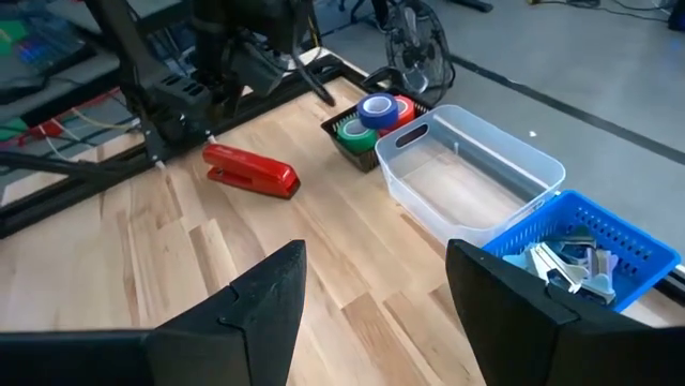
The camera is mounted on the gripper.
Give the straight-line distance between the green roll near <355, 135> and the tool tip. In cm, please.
That's about 43.5 cm.
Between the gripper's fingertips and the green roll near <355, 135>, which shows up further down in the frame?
In the frame, the gripper's fingertips appear further down.
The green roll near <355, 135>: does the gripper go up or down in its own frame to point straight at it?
Go down.
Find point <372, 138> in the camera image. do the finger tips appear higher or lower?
In the camera image, the finger tips appear lower than point <372, 138>.
